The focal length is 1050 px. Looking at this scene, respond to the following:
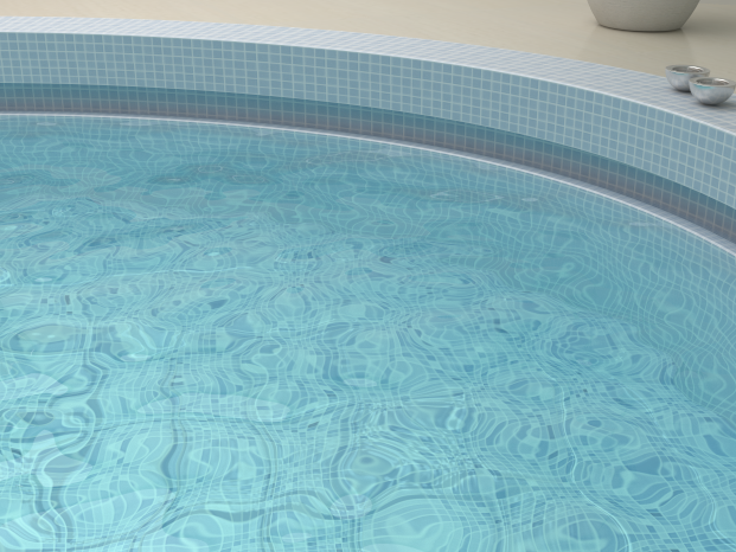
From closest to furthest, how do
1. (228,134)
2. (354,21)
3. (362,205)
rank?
(362,205) → (228,134) → (354,21)

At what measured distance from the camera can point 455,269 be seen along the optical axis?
2.80 m

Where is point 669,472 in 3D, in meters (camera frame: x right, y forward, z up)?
(0.55, 1.90, -0.36)

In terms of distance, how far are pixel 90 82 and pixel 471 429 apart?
2.75m

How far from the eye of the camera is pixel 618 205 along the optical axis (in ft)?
10.8

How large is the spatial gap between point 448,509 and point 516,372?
53 cm

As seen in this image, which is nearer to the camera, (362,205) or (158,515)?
(158,515)

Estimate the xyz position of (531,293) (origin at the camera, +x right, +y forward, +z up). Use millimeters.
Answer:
(416, 2649, -44)

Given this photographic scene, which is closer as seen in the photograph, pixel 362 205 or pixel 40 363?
pixel 40 363

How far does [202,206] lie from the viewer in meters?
3.27

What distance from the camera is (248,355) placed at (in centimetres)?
234

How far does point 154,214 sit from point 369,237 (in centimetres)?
67

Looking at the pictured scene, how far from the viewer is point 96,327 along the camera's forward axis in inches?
97.8

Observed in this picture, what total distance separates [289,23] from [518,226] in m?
2.21

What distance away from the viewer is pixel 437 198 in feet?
11.0

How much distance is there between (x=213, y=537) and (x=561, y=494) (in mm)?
599

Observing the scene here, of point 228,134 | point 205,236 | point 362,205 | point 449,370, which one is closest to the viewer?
point 449,370

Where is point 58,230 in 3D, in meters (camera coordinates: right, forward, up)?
(-0.88, 3.08, 0.13)

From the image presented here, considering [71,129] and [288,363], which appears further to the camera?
[71,129]

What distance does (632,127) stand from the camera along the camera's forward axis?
3184 mm

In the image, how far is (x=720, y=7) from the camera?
216 inches

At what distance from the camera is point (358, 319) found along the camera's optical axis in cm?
252

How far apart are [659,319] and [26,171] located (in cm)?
220
